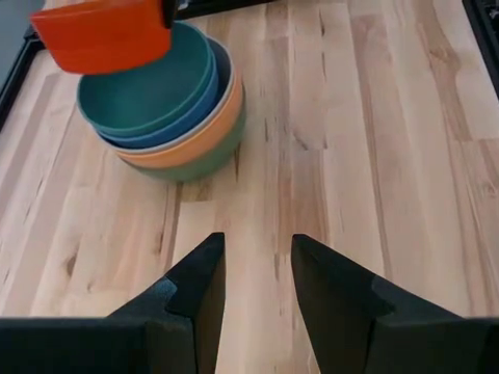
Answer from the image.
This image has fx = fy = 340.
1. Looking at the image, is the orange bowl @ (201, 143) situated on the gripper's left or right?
Confirmed: left.
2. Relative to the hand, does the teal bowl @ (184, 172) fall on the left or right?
Pretty sure it's left.
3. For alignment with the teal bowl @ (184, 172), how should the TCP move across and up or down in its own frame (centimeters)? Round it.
Go 6 cm left and 5 cm down.
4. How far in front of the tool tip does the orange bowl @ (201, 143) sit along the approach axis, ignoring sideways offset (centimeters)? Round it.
24 cm more.
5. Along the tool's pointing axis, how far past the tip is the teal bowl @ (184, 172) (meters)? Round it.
About 0.26 m.
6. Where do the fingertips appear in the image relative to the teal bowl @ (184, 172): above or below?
In the image, the fingertips are below the teal bowl @ (184, 172).
